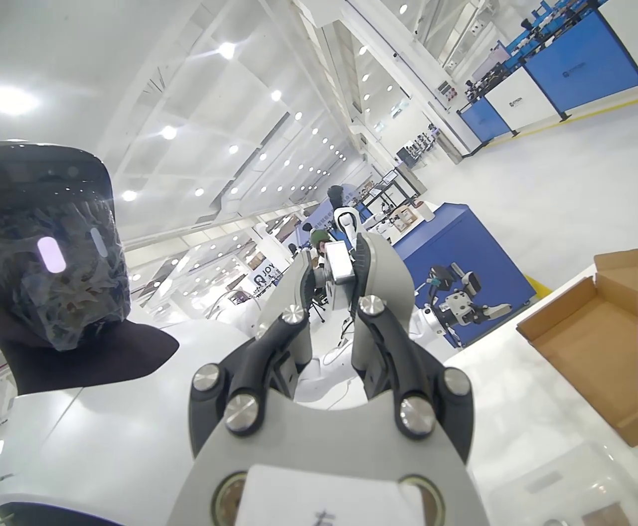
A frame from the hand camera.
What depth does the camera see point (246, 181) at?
About 5.98 m.
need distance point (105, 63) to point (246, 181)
About 3.69 m.
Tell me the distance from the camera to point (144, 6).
About 2.25 m.
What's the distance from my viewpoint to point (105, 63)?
About 2.33 m.
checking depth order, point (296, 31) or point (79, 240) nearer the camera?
Point (79, 240).
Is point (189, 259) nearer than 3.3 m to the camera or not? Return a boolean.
False
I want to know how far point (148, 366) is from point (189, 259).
About 5.88 m.
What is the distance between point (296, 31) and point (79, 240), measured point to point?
About 5.66 m.
